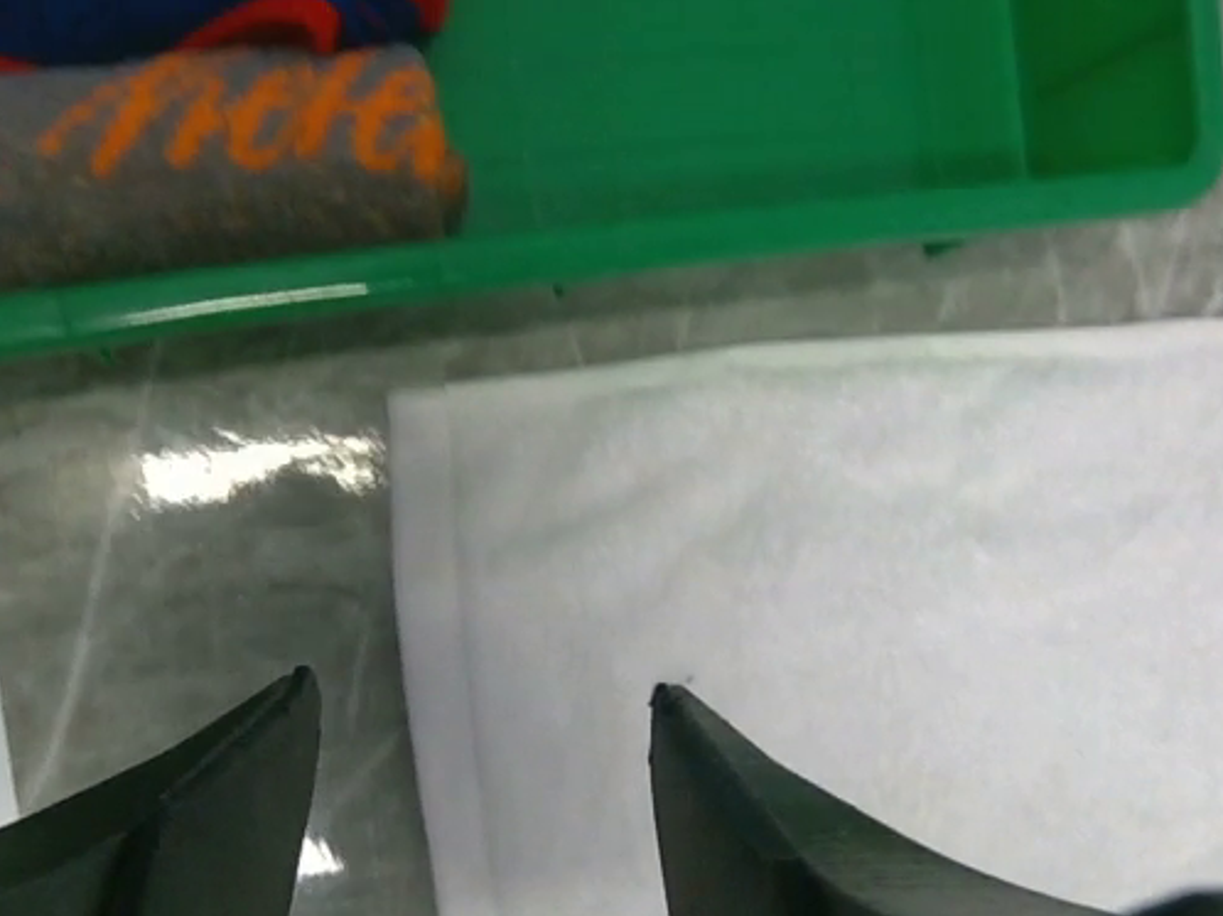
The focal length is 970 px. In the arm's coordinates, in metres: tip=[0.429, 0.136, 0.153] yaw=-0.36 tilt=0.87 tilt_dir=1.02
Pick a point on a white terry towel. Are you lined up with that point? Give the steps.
White terry towel: at (983, 575)
Where the gripper would land if lowered vertically: (397, 631)
Error right in the picture: about 0.201 m
Error up in the picture: about 0.018 m
Picture right, in the arm's axes = (cos(yaw), sin(yaw)) = (cos(-0.36), sin(-0.36)) = (0.936, -0.352)
Picture up, in the arm's axes = (-sin(yaw), cos(yaw)) = (0.352, 0.936)
Move = error right * picture right + error up * picture up = 0.201 * (0.936, -0.352) + 0.018 * (0.352, 0.936) = (0.194, -0.054) m
Goal = tip + move = (0.429, 0.136) + (0.194, -0.054) = (0.623, 0.082) m
Length of the move = sqrt(0.194^2 + (-0.054)^2) = 0.201 m
Lined up (within 0.02 m)? 0.201 >= 0.02, so no
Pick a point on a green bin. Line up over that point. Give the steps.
Green bin: at (634, 128)
Where the gripper would land if lowered vertically: (397, 631)
Error right in the picture: about 0.069 m
Error up in the picture: about 0.151 m
Picture right, in the arm's axes = (cos(yaw), sin(yaw)) = (cos(-0.36), sin(-0.36)) = (0.936, -0.352)
Picture up, in the arm's axes = (-sin(yaw), cos(yaw)) = (0.352, 0.936)
Move = error right * picture right + error up * picture up = 0.069 * (0.936, -0.352) + 0.151 * (0.352, 0.936) = (0.118, 0.117) m
Goal = tip + move = (0.429, 0.136) + (0.118, 0.117) = (0.547, 0.253) m
Length of the move = sqrt(0.118^2 + 0.117^2) = 0.166 m
Already lined up (within 0.02 m)? 0.166 >= 0.02, so no
